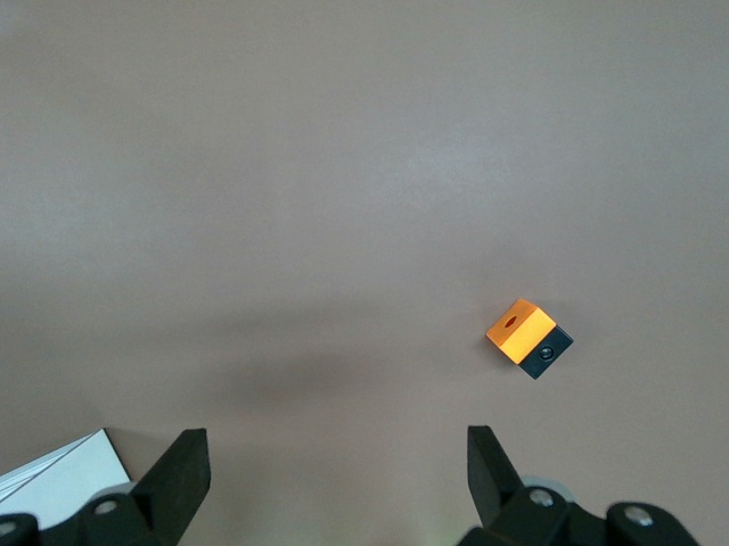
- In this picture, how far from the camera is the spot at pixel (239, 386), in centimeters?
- about 64.8 cm
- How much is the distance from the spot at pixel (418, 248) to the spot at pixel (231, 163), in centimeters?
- about 28.6 cm
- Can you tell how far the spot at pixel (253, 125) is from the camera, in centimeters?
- about 60.3 cm
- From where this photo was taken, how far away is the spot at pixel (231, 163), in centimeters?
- about 61.1 cm
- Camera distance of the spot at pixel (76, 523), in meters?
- about 0.101 m
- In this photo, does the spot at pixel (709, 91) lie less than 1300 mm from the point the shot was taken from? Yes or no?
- yes
